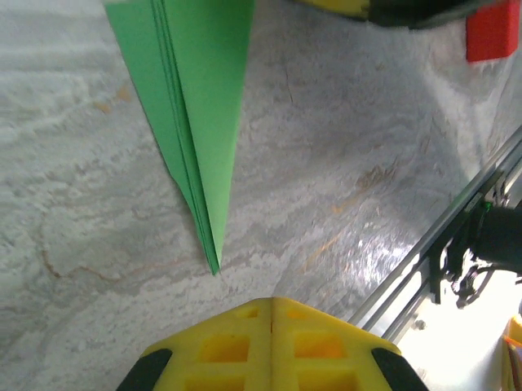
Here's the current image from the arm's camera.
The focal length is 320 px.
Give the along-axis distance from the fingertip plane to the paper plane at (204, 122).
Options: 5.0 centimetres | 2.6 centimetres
5.0 centimetres
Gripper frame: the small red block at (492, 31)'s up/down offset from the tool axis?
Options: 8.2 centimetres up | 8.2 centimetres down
8.2 centimetres up
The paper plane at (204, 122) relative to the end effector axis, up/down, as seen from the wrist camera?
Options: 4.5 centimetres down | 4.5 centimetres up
4.5 centimetres up
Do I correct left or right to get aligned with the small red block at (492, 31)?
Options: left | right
right
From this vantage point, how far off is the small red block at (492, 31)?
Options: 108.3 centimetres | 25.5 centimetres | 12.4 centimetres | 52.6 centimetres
25.5 centimetres
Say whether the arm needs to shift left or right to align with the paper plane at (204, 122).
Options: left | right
left
